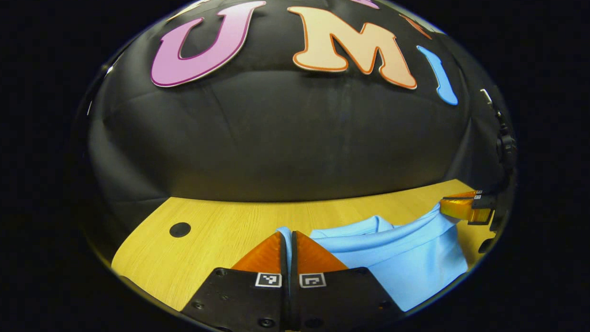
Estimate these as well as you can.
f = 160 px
closer to camera (the spot at column 210, row 211 vs the wooden table at column 215, row 226): The wooden table at column 215, row 226.
real distance the spot at column 398, row 121 to the wooden table at column 215, row 226: 47.0 cm.
measured depth of the spot at column 280, row 105: 25.6 cm.
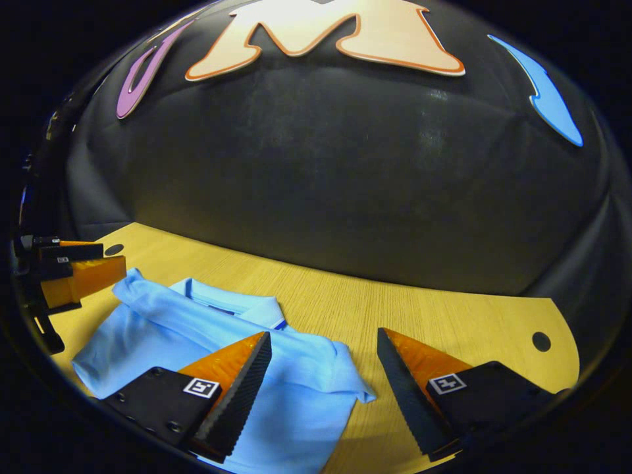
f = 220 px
closer to camera (the tabletop at column 430, row 316 vs the shirt at column 201, row 329): The shirt.
real distance the tabletop at column 430, row 316 to the shirt at column 201, row 329: 29.2 cm.
measured depth of the spot at column 171, row 238: 40.3 cm.
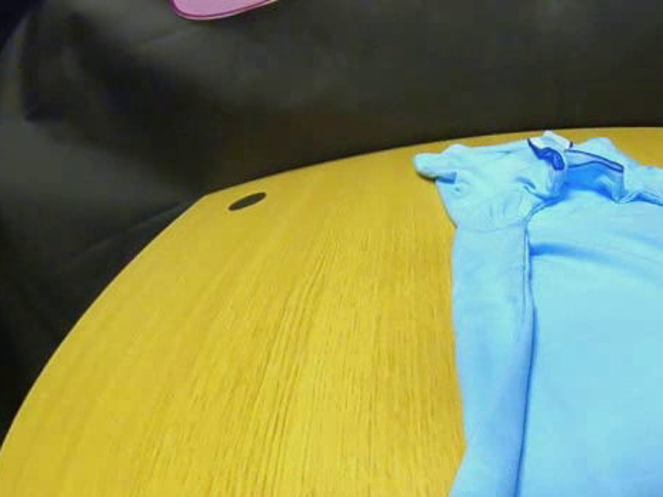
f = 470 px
closer to camera (the wooden table at column 227, row 383 vs the spot at column 445, row 360): The spot at column 445, row 360.
real distance the spot at column 362, row 276 to the spot at column 339, row 139: 42.2 cm.
measured depth of the spot at column 362, row 276: 32.5 cm.
